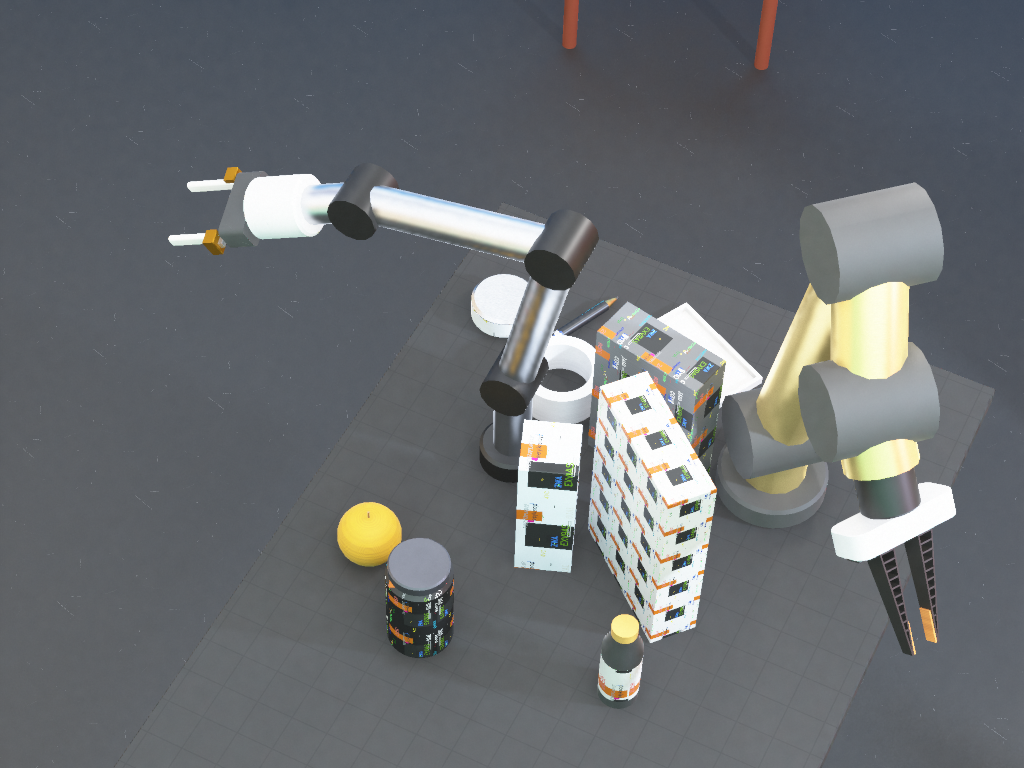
[request] How much distance lies between the marker at pixel 585,318 and point 605,400, point to point in centimetres?
[reply] 42 centimetres
[request] Quick one: the marker at pixel 585,318 nearer the lens than the jar at pixel 419,597? (yes/no)
[reply] No
[request] Estimate the camera's range to point 66,268. [centimetres]
[reply] 408 centimetres
[request] From where this photo was taken, how far away is the can at pixel 497,303 in centimetres?
[reply] 287 centimetres
[request] What's the distance from my viewpoint to the box at pixel 650,506 in centimetres?
[reply] 245 centimetres
[request] What distance is point 808,481 from the camera at in centimetres?
[reply] 271 centimetres
